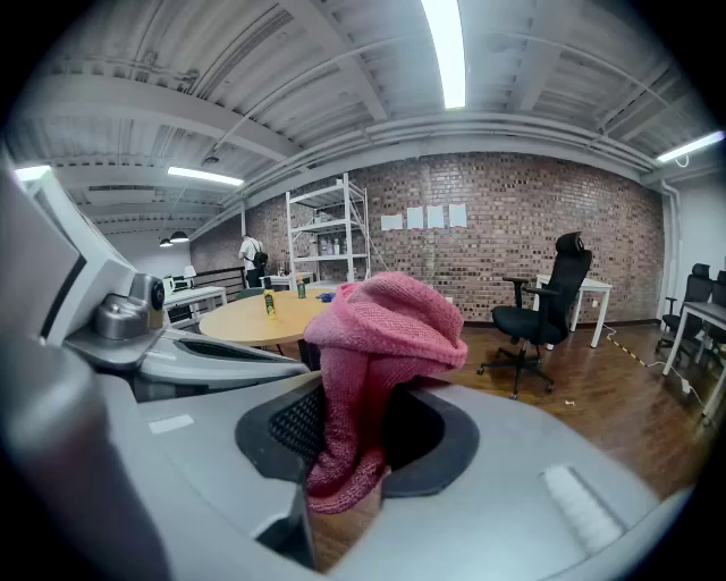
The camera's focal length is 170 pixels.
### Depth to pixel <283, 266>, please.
Approximately 10.6 feet.

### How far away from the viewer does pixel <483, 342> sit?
That's 5.6 feet.

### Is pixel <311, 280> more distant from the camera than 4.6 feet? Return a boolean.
True

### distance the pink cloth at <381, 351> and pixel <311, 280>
Around 10.2 feet, point to point.

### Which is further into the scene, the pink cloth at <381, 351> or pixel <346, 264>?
Pixel <346, 264> is the more distant one.

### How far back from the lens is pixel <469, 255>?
Roughly 6.6 feet.

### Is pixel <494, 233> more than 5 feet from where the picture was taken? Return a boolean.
True

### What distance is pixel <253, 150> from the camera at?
It's roughly 5.9 feet from the lens.

